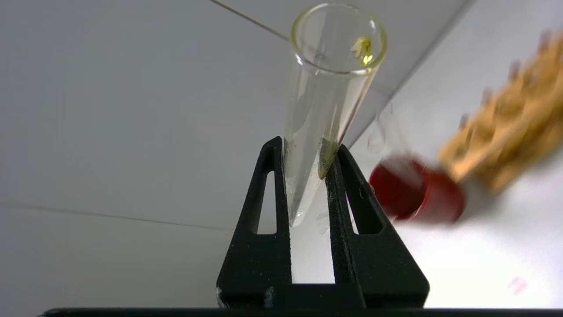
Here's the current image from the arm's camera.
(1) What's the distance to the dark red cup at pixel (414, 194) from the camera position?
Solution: Roughly 14.2 inches.
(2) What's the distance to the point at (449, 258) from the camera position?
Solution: Roughly 13.5 inches.
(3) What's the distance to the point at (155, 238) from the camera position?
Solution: Roughly 23.2 inches.
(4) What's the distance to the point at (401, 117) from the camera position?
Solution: Roughly 17.6 inches.
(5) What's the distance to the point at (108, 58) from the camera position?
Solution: Roughly 13.6 inches.
